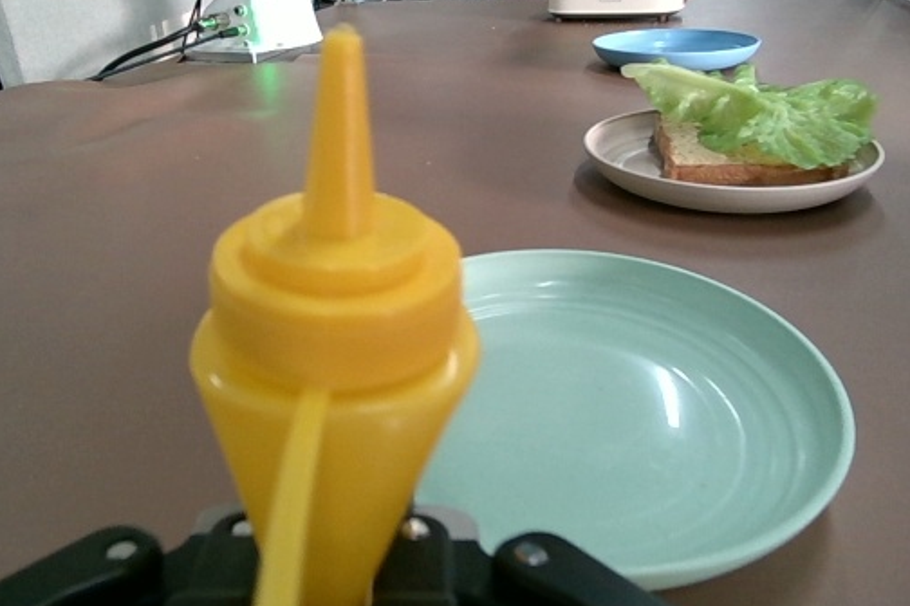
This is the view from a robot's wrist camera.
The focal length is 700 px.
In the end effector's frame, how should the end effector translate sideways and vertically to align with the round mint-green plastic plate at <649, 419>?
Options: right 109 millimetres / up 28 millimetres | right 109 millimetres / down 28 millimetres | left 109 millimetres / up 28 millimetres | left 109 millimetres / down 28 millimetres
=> right 109 millimetres / down 28 millimetres
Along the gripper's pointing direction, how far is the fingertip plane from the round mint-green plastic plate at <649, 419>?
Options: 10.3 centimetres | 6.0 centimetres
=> 10.3 centimetres
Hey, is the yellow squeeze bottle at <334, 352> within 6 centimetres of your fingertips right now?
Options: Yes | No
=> No
